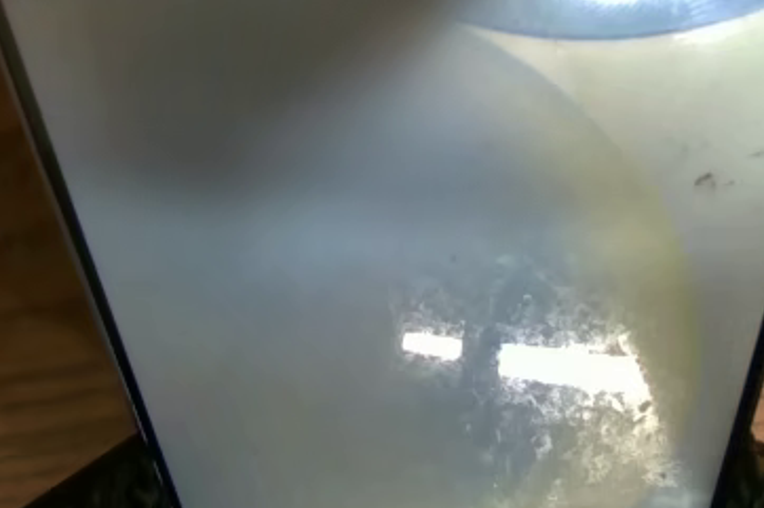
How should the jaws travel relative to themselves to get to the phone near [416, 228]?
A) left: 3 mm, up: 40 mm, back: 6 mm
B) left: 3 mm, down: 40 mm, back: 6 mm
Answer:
A) left: 3 mm, up: 40 mm, back: 6 mm
